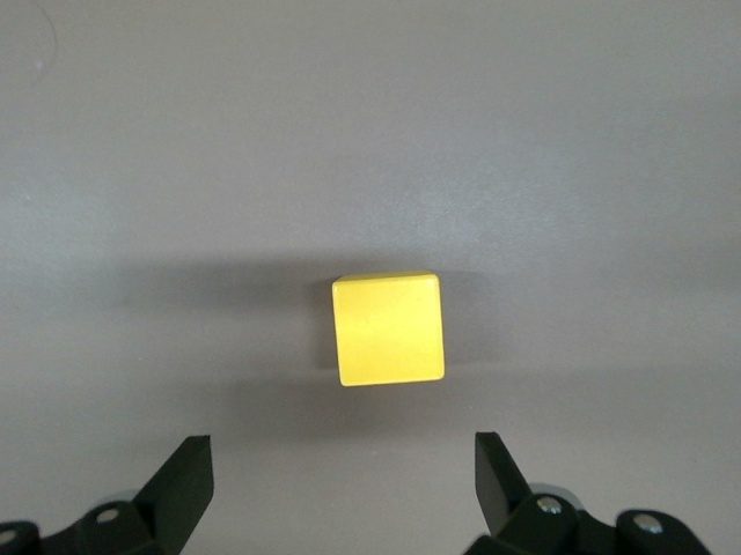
> teleop here, will the yellow block at pixel column 387, row 312 fit between the pads at 0.1 metres open?
yes
> Tell me the distance between the camera and the yellow block at pixel column 387, row 312. Give it in meters.
about 0.200 metres
